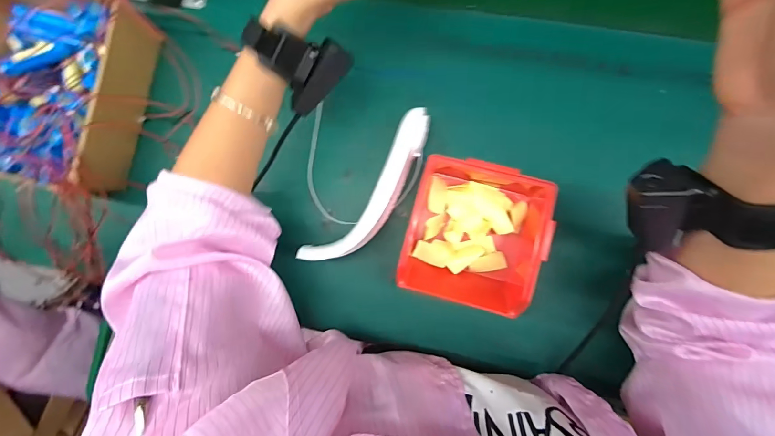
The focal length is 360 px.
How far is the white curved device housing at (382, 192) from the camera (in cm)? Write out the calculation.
Endpoints: (426, 108), (306, 261)
Physical size ≈ 20.6 cm
Size in the image = sqrt((426 - 306)^2 + (261 - 108)^2) = 194 px
Distance = focal length * physical size / size in the image = 360 * 20.6 / 194 = 38.2 cm
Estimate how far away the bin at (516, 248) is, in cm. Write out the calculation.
Endpoints: (499, 164), (461, 304)
Physical size ≈ 14.6 cm
Size in the image = sqrt((499 - 461)^2 + (304 - 164)^2) = 145 px
Distance = focal length * physical size / size in the image = 360 * 14.6 / 145 = 36.2 cm
